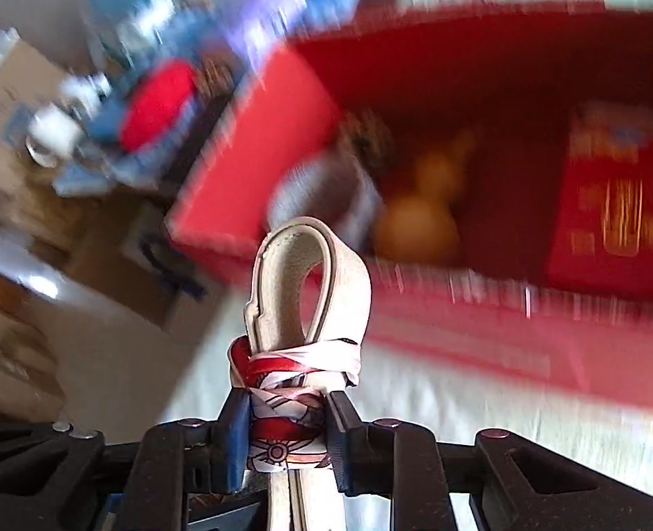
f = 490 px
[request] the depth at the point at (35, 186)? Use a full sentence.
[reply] The distance from the camera to the point at (35, 186) is 112.0cm.
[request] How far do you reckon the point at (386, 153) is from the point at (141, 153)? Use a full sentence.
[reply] Measured point to point, the point at (386, 153) and the point at (141, 153) are 44.6cm apart.
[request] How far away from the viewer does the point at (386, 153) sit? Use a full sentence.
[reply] The estimated depth of the point at (386, 153) from the camera is 39.9cm.
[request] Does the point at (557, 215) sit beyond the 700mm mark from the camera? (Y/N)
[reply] N.
